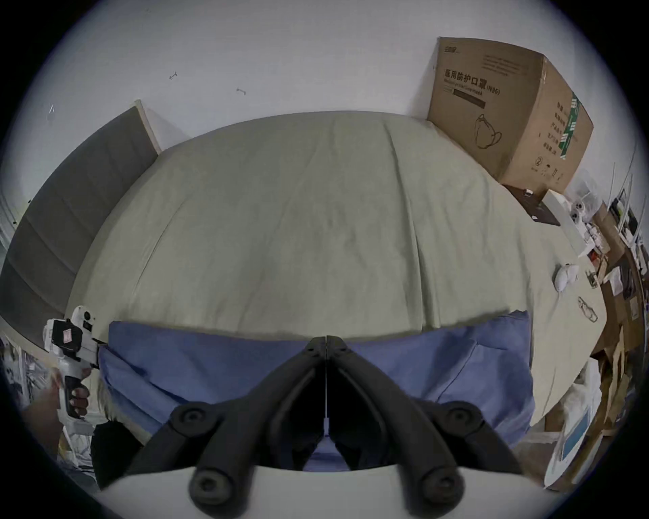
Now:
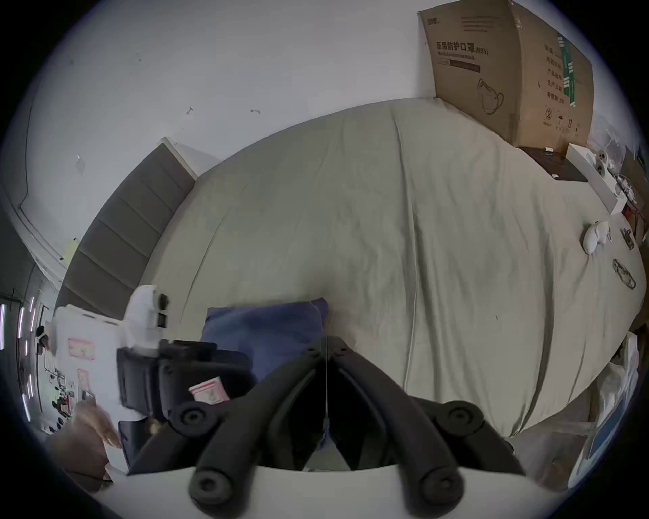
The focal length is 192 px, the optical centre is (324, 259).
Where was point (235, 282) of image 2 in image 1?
[193, 287]
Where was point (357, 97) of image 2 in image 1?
[350, 102]
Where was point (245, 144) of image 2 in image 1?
[221, 125]
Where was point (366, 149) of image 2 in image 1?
[359, 156]
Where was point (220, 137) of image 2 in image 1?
[197, 112]
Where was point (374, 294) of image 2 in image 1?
[375, 321]
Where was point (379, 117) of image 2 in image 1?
[372, 127]
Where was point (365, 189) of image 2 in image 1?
[361, 199]
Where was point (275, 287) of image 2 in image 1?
[249, 301]
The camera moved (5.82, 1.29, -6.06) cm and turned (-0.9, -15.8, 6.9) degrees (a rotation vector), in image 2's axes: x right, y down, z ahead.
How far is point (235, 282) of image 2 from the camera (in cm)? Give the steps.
Match in image 1: (193, 287)
Lens distortion: too large to triangulate
Estimated depth ≈ 35.5 cm
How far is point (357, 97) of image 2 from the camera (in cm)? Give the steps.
Match in image 1: (350, 102)
Lens distortion: too large to triangulate
Estimated depth ≈ 70.9 cm
